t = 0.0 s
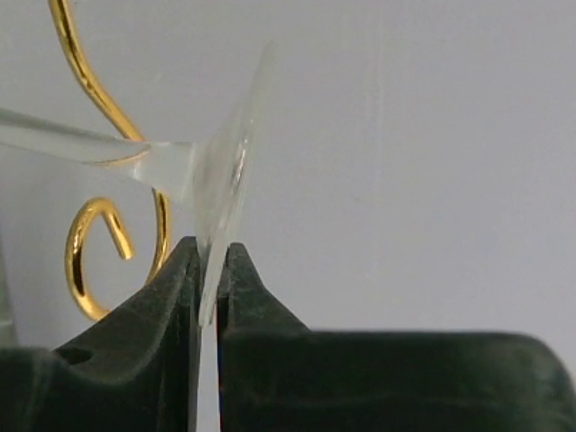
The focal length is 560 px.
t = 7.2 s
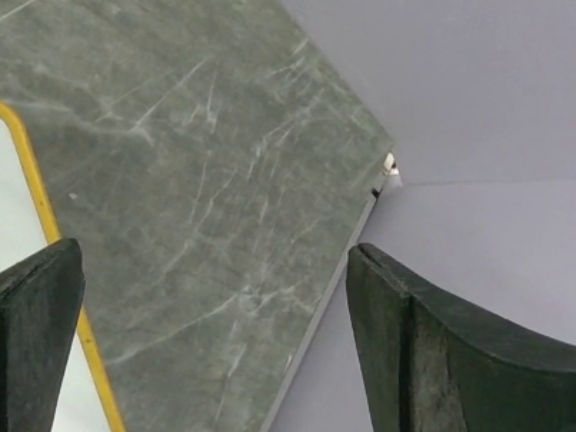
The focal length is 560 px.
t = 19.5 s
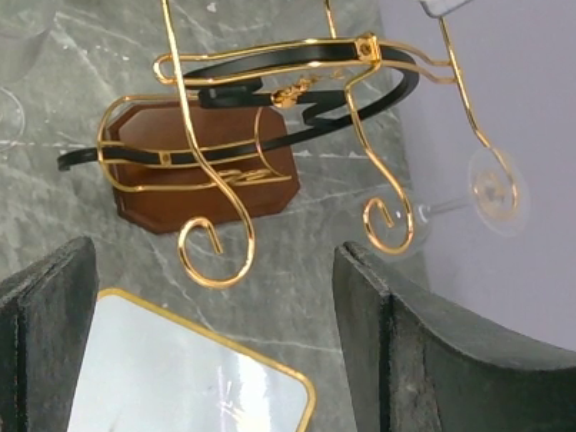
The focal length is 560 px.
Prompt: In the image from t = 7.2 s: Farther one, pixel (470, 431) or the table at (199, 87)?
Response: My answer is the table at (199, 87).

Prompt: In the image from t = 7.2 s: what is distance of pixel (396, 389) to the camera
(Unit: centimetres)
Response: 11.3 cm from the camera.

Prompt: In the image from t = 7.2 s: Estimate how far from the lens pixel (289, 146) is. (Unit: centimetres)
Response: Approximately 54.3 cm.

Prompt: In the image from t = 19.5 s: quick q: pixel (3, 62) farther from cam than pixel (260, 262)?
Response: no

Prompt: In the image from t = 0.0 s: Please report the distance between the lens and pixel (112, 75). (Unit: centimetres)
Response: 34.5 cm, roughly.

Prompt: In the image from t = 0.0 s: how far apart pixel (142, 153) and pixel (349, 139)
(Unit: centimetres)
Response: Around 18.1 cm.

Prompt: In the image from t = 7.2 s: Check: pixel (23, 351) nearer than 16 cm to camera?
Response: yes

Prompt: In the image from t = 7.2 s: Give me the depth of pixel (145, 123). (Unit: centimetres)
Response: About 44.0 cm.

